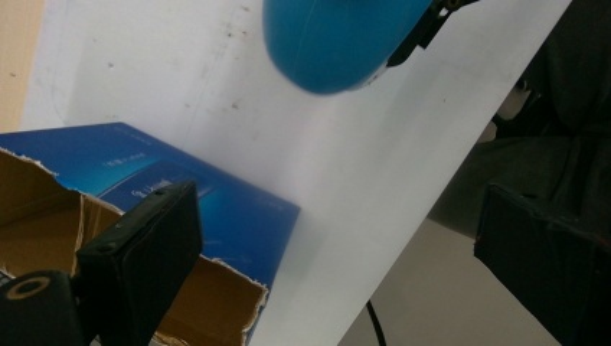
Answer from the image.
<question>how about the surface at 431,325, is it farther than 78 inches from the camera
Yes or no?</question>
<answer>No.</answer>
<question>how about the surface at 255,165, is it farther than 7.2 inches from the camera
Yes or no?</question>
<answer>Yes.</answer>
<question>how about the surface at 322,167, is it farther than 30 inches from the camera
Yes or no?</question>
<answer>No.</answer>
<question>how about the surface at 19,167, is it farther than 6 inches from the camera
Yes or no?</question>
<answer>Yes.</answer>
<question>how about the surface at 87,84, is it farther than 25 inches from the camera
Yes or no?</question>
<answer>No.</answer>
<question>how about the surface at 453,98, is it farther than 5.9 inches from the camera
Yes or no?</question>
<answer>Yes.</answer>
